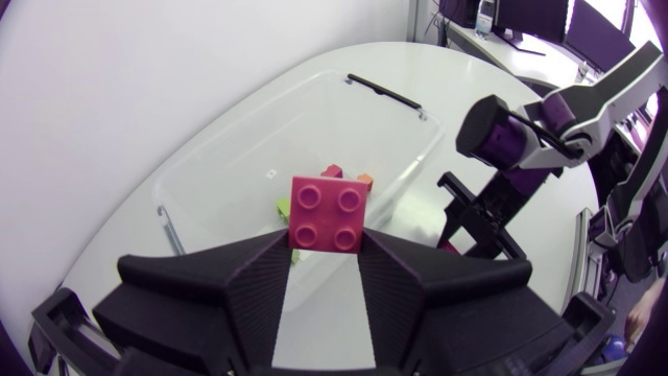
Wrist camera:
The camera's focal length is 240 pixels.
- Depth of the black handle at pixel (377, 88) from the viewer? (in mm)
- 263 mm
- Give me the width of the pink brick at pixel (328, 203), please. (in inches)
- 1.2 in
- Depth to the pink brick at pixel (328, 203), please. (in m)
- 0.099 m
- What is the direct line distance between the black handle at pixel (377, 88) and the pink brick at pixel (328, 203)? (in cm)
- 20.7 cm
